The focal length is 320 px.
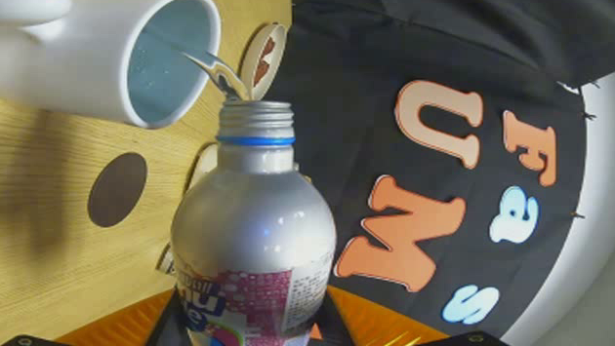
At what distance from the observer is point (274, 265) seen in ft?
0.327

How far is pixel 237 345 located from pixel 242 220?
66mm

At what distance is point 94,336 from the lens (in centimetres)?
7.7

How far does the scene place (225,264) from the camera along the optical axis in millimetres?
97

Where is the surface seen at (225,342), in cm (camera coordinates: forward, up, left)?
(11.0, -8.2, 3.1)

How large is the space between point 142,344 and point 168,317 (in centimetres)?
2.5

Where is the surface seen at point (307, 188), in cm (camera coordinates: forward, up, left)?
(11.6, -0.7, 0.0)

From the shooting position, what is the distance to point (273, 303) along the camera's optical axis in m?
0.105

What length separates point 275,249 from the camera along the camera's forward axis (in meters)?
0.099

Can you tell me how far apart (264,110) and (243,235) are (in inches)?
1.89

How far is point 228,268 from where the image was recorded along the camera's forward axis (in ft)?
0.319

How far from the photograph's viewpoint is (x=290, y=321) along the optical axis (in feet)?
0.370

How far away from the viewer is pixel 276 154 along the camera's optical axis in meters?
0.109

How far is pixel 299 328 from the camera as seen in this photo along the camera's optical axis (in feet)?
0.393

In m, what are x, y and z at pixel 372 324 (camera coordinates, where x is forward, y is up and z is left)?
(0.109, -0.067, -0.029)
